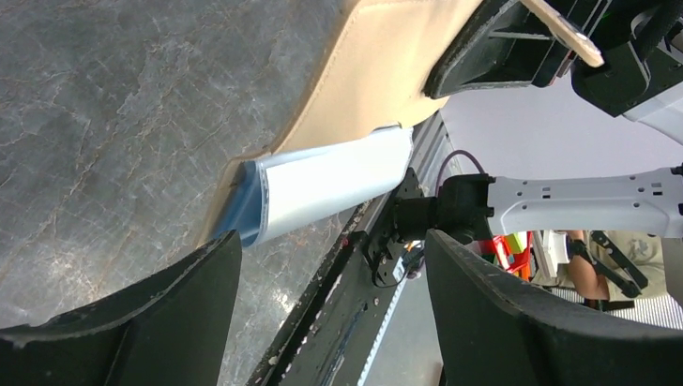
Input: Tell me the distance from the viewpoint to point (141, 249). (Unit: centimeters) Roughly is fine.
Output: 30 cm
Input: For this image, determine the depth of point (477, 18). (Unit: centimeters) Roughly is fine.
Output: 15 cm
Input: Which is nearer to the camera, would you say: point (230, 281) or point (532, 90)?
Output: point (230, 281)
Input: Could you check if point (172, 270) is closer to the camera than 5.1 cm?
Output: no
